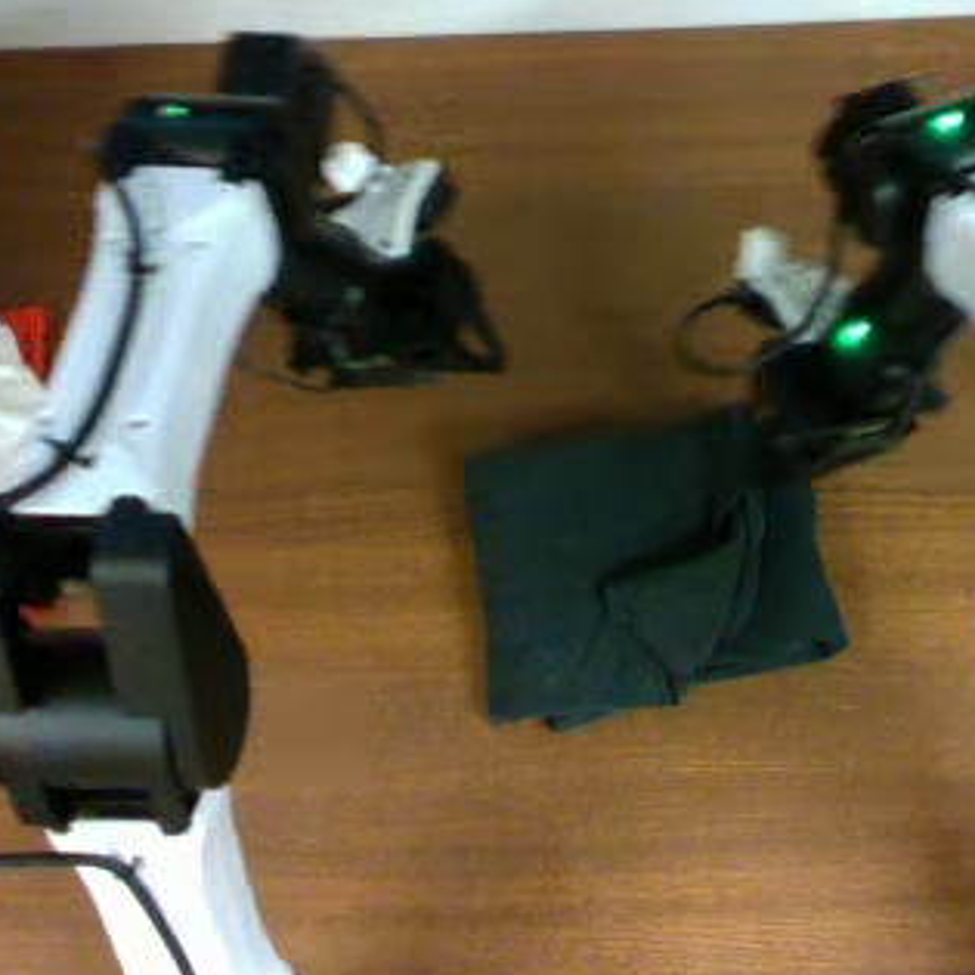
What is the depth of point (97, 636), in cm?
53.5
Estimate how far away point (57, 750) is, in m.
0.515
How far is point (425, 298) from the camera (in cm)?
75.5
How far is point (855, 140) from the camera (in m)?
0.724
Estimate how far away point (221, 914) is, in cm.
60.3
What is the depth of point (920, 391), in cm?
78.5
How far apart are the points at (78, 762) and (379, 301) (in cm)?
30.7
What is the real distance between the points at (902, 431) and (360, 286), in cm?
30.5
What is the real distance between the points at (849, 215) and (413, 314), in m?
0.237
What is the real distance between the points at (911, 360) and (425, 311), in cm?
25.7
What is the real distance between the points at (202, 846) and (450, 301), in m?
0.326
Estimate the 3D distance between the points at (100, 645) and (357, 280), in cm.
26.4
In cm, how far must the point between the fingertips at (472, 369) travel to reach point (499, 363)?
2.8
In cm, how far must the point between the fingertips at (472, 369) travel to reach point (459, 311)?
8.6
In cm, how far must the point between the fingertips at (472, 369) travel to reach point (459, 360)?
8.8
